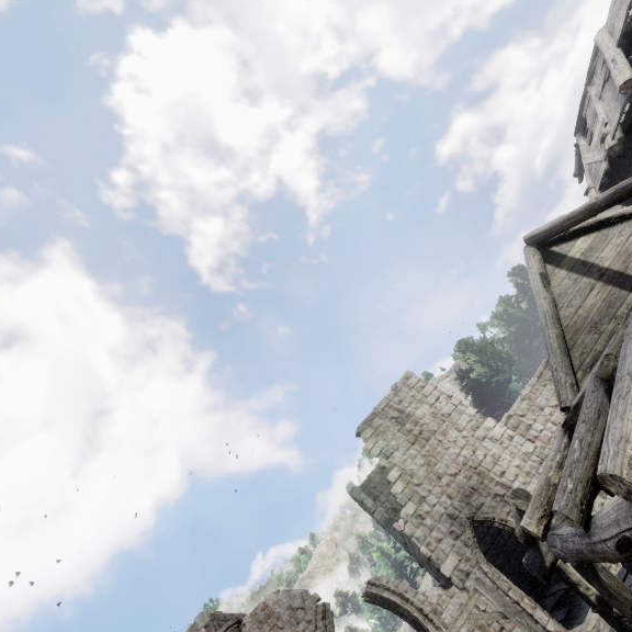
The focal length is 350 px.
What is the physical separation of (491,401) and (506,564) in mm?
36050

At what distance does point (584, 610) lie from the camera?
1151 centimetres

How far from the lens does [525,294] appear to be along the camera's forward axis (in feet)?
208

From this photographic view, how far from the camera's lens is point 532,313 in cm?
6302

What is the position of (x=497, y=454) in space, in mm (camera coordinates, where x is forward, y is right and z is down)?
(13990, 7424, 5655)

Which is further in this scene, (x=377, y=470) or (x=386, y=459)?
(x=377, y=470)

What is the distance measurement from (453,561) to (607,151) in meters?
17.0

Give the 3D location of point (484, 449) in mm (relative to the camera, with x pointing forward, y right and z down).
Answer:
(14264, 7018, 5534)

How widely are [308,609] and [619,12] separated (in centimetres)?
2638

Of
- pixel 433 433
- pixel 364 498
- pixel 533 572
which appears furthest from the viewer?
pixel 364 498

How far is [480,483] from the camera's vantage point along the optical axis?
1349 cm

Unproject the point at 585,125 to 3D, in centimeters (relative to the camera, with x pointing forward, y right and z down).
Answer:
(1922, 1472, -1032)

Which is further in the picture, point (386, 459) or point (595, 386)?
point (386, 459)

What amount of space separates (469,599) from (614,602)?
315 cm

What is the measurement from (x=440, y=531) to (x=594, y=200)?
12.0 m

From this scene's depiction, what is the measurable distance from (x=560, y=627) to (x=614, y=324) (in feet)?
31.7

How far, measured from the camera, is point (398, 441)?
15454mm

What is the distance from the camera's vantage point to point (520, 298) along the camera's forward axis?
6344 centimetres

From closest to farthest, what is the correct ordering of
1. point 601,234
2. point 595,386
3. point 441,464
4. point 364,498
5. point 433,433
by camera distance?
1. point 595,386
2. point 601,234
3. point 441,464
4. point 433,433
5. point 364,498

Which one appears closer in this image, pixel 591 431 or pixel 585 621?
pixel 591 431

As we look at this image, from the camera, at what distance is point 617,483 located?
315 cm

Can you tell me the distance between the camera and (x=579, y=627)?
436 inches

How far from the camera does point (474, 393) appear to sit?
4973 cm
